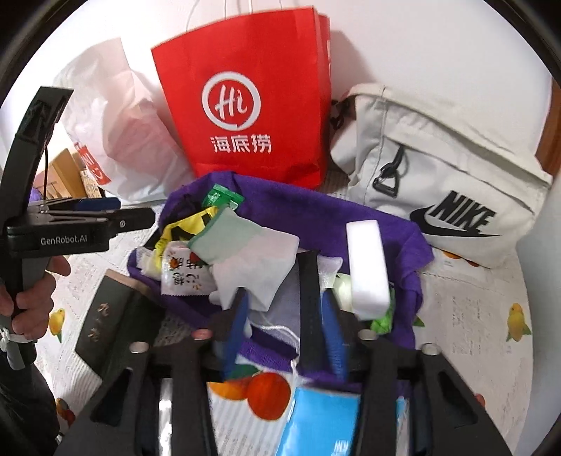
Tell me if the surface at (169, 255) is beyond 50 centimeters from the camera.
No.
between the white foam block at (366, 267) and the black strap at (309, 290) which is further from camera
The black strap.
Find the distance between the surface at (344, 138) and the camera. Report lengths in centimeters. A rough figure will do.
About 26 centimeters.
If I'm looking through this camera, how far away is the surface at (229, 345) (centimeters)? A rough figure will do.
About 8 centimeters.
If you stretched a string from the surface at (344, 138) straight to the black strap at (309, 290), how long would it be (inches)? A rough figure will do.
About 8 inches.
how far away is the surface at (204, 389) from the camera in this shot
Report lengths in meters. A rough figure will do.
About 0.05 meters.
